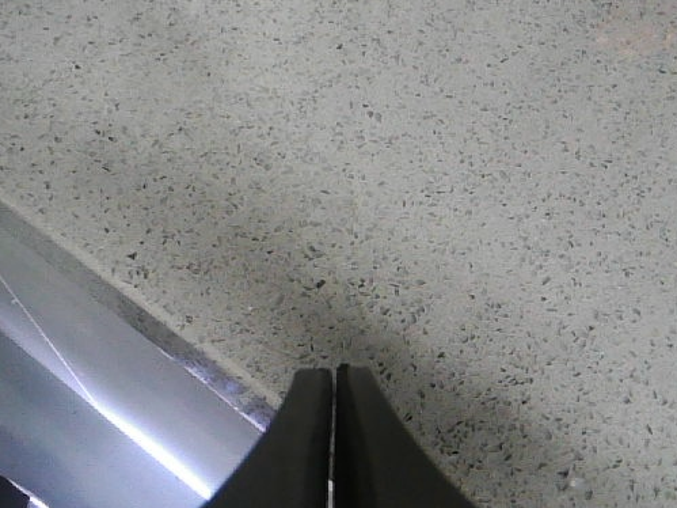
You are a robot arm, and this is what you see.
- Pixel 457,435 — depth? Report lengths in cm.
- Looks like 21.4 cm.
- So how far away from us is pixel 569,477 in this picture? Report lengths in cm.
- 21.2 cm.
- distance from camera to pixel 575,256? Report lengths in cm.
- Maybe 25.2 cm.
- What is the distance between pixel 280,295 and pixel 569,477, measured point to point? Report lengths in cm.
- I'd say 11.0 cm.
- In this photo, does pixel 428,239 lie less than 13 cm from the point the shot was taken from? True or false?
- false
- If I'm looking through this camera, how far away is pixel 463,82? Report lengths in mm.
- That's 292 mm.
